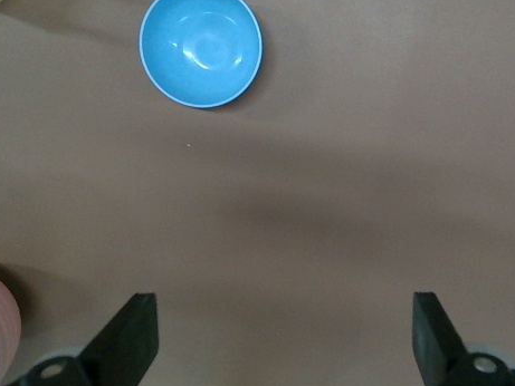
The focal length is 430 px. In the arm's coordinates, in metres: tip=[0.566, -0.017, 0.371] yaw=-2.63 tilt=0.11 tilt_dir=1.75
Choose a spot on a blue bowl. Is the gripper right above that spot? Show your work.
Blue bowl: pixel (200, 45)
Where the gripper would land: (316, 129)
Error right in the image: about -0.133 m
Error up in the image: about 0.104 m
Image right, in the arm's axes = (cos(yaw), sin(yaw)) = (cos(-2.63), sin(-2.63)) = (-0.872, -0.490)
Image up, in the arm's axes = (-sin(yaw), cos(yaw)) = (0.490, -0.872)
Move = error right * image right + error up * image up = -0.133 * (-0.872, -0.490) + 0.104 * (0.490, -0.872) = (0.167, -0.026) m
Target = tip + move = (0.566, -0.017) + (0.167, -0.026) = (0.733, -0.043) m
Length of the move = sqrt(0.167^2 + (-0.026)^2) = 0.169 m
Lined up (within 0.02 m)? 0.169 >= 0.02, so no
